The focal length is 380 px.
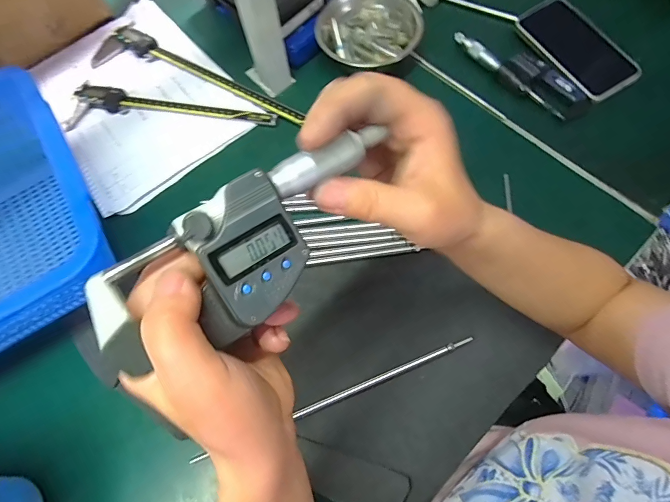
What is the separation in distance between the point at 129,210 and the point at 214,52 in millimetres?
254

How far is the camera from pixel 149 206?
45.0cm

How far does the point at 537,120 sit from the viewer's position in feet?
1.498

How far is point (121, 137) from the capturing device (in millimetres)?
481

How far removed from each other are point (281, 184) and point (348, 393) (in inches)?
9.74

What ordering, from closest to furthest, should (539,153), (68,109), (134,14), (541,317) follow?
(541,317), (539,153), (68,109), (134,14)

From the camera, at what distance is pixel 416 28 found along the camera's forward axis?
1.528ft

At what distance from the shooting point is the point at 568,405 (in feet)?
2.836

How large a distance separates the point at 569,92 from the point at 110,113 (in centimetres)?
57.4

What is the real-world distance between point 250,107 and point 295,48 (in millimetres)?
95

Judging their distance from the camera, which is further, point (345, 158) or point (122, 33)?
point (122, 33)

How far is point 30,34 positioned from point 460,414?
0.696 metres

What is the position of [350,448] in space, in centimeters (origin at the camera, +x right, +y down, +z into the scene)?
(1.4, 17.4, 33.5)

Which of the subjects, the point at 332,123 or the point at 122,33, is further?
the point at 122,33

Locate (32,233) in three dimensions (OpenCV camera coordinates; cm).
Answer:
(-35.1, -2.1, 44.1)

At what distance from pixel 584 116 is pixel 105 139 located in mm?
594

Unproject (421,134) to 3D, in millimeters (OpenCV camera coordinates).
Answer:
(42, -57, 185)

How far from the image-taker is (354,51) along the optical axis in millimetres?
482

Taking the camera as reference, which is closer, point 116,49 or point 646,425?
point 646,425

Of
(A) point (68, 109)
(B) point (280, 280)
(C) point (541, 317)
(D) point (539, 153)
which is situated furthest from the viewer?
(A) point (68, 109)

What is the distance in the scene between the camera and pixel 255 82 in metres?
0.498

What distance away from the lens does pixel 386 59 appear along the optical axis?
46.8 cm

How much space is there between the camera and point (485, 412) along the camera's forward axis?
1.134 feet
